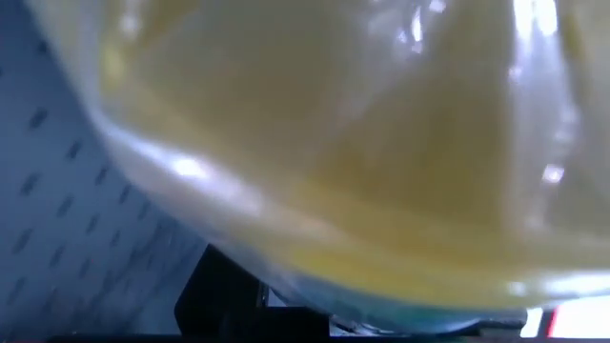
How far back is pixel column 91, row 284 relative to pixel column 24, row 91, as seen by the camera? (in centimeters) Digits only.
Answer: 9.1
How far back is pixel column 138, row 282 relative to pixel column 15, row 261, as seen by the camera? (in centimeters) Digits only.
Answer: 9.4
How far back is pixel column 152, row 232 relative to pixel column 35, row 294, as seen by the camera? (in centimeters) Digits only.
Answer: 5.8
How far apart are pixel column 168, row 243 and pixel column 138, row 282 in real space, point to point? (in centimeters) Digits only.
Answer: 3.9
depth from camera for pixel column 168, row 243
(in centimeters) Digits only.
Answer: 27.3
